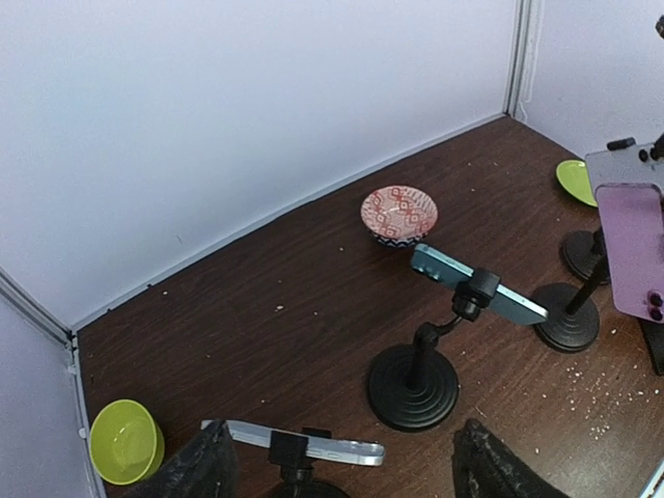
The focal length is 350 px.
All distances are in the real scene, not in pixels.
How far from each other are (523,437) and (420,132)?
24.82 inches

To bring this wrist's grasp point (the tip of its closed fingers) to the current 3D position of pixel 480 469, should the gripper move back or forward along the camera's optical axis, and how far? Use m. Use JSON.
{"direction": "back", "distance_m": 0.021}

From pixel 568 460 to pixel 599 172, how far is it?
14.65 inches

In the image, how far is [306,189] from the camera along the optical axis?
66.2cm

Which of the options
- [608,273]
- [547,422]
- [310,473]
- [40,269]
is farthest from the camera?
[40,269]

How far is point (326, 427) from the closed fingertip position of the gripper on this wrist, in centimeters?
32.9

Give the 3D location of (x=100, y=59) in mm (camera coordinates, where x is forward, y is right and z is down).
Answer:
(327, -313, -260)

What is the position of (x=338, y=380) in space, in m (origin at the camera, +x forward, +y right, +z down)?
(0.424, -0.003, 0.152)

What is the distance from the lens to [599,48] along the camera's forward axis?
0.53 m

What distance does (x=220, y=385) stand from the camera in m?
0.43

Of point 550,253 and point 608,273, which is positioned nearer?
point 608,273

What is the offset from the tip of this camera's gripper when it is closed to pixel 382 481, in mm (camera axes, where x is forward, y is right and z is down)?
(244, 45, 197)

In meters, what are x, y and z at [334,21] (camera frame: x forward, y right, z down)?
(0.470, -0.010, -0.382)

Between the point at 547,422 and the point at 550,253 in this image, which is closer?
the point at 547,422

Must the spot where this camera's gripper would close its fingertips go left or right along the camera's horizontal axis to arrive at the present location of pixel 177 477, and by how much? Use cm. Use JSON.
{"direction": "left", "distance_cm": 3.6}

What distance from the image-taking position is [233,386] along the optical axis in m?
0.43

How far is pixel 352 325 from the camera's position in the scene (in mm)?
473

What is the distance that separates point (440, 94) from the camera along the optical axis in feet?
2.25

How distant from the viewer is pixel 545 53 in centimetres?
65.6

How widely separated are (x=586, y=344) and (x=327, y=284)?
391mm

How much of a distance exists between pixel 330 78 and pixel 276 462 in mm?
554

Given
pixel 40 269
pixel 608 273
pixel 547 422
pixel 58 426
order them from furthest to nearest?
1. pixel 40 269
2. pixel 58 426
3. pixel 547 422
4. pixel 608 273

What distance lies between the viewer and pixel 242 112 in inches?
19.57

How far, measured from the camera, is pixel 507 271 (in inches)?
19.62

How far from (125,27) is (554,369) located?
2.357 ft

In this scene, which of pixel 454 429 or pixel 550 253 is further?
pixel 550 253

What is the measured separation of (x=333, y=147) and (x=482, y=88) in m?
0.43
